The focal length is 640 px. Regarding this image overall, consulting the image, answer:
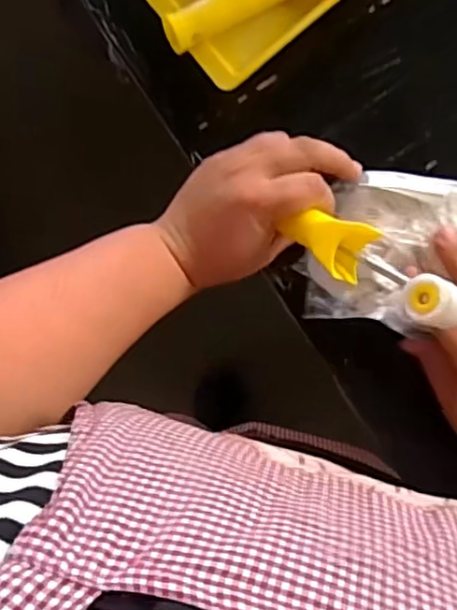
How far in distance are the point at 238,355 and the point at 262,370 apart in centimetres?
5.9

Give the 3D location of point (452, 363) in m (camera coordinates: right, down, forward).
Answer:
(0.145, 0.038, 0.421)

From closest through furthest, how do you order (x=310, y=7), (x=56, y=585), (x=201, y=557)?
1. (x=56, y=585)
2. (x=201, y=557)
3. (x=310, y=7)

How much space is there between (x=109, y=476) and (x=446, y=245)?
28.5 cm

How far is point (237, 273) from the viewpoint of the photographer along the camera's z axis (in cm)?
43.9

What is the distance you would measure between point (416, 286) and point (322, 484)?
0.120 meters

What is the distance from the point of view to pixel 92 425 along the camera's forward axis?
0.274m

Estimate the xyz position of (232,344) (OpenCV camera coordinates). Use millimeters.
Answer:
(6, 81, 1302)

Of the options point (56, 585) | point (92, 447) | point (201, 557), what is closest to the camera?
point (56, 585)

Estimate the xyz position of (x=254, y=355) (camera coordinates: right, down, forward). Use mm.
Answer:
(52, 102, 1311)

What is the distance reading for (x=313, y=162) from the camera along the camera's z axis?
0.419 meters

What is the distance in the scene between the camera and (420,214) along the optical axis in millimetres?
444

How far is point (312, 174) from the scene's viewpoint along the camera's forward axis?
0.413m

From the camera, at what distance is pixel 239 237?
419 millimetres

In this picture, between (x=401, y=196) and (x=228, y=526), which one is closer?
(x=228, y=526)

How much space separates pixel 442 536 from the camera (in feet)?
0.849

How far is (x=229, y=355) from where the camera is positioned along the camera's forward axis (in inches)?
51.41

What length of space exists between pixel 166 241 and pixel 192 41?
15.1 cm

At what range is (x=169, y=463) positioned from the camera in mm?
254

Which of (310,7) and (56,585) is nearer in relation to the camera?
(56,585)

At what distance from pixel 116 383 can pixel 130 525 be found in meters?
1.042

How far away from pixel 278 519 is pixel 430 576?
2.26 inches
